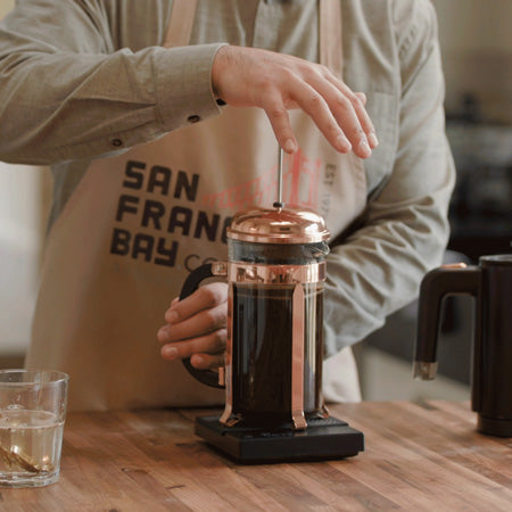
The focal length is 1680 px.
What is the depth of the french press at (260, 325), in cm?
166.4
